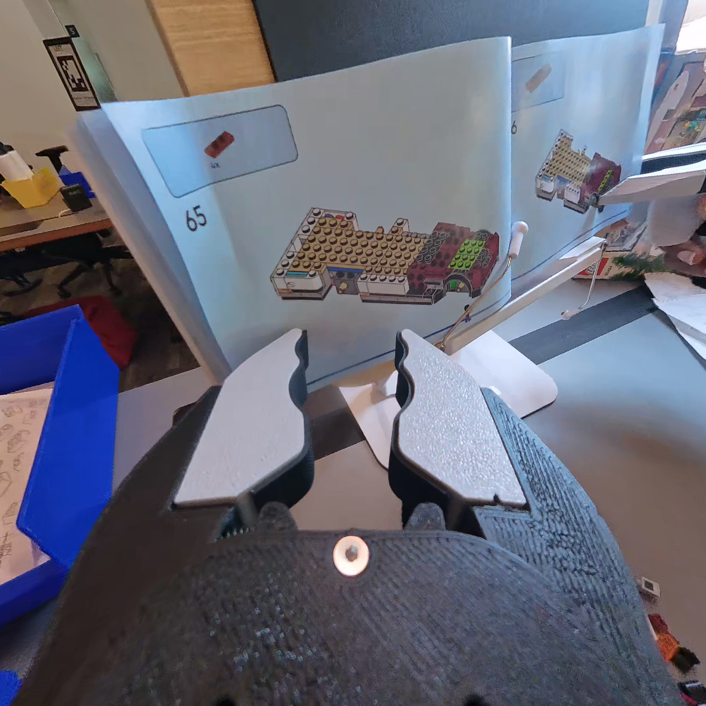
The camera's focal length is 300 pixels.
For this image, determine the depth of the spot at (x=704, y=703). Somewhere near 17.0 centimetres.
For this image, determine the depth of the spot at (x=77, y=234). Somewhere near 109.5 centimetres.
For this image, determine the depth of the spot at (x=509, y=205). Somewhere near 16.3 centimetres.
